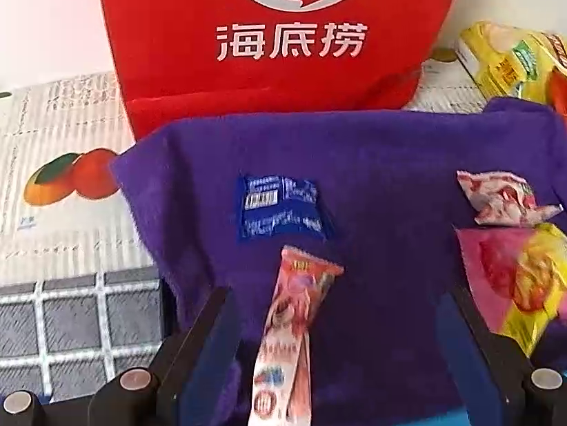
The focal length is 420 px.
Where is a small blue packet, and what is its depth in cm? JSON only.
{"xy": [283, 208], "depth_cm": 25.6}
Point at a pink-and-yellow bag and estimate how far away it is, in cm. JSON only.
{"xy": [541, 289], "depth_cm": 22.1}
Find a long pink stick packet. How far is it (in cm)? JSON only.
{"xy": [286, 351], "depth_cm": 19.0}
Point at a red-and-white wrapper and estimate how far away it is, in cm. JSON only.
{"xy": [500, 197], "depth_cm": 28.8}
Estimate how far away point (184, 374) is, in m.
0.075
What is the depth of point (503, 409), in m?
0.068
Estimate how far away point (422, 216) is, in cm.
29.4
